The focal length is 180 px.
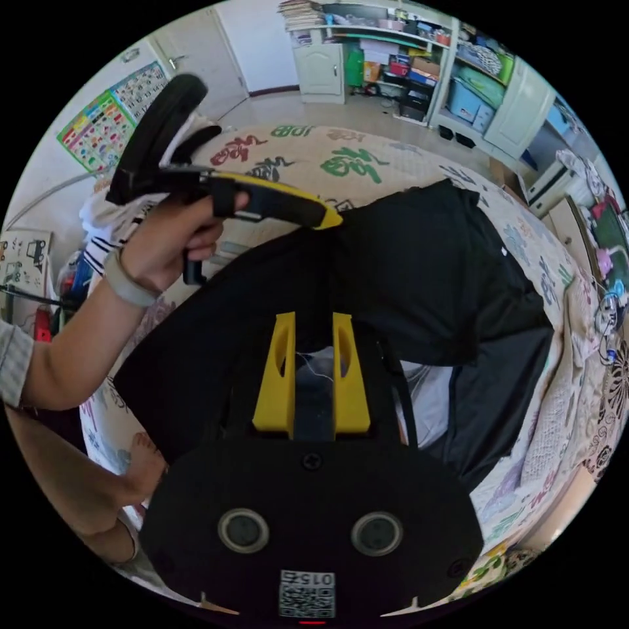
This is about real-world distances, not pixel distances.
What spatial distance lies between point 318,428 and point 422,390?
11.8 cm

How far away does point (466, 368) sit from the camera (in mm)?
169

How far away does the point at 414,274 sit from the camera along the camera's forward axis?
18.0cm

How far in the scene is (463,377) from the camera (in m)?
0.168

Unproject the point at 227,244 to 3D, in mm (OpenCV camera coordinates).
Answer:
(-114, -97, 211)

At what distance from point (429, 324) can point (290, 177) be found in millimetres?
273

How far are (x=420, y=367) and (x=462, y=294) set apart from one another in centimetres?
10.0

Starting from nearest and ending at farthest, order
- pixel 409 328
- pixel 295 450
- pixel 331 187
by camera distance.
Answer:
1. pixel 295 450
2. pixel 409 328
3. pixel 331 187

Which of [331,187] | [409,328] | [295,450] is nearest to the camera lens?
[295,450]

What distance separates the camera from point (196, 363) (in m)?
0.184

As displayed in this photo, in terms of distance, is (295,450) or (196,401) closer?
(295,450)

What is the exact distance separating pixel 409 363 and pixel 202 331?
0.754 feet

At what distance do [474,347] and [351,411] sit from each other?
0.195 m

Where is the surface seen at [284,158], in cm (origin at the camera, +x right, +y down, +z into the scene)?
(-5.4, -27.0, 23.7)

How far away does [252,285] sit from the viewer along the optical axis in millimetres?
187

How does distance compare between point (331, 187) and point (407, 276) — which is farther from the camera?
point (331, 187)

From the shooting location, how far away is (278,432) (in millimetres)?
58

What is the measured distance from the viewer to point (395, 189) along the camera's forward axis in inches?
8.43

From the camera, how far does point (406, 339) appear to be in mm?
176

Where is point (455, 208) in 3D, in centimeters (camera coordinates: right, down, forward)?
(19.0, -15.2, 18.0)

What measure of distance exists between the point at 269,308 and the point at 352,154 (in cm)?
28.6

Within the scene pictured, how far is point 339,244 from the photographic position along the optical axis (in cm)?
19.2

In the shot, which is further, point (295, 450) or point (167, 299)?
point (167, 299)
